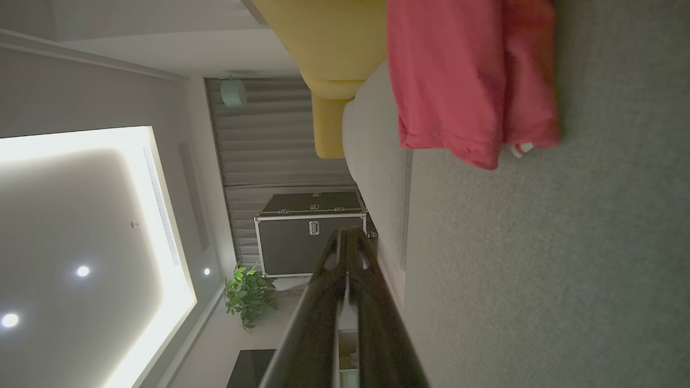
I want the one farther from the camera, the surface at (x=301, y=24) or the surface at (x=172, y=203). the surface at (x=172, y=203)
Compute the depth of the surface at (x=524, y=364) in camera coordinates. around 15.6 centimetres
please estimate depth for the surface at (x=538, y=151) around 14.3 centimetres
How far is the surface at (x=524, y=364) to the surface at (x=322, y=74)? around 134.3 centimetres
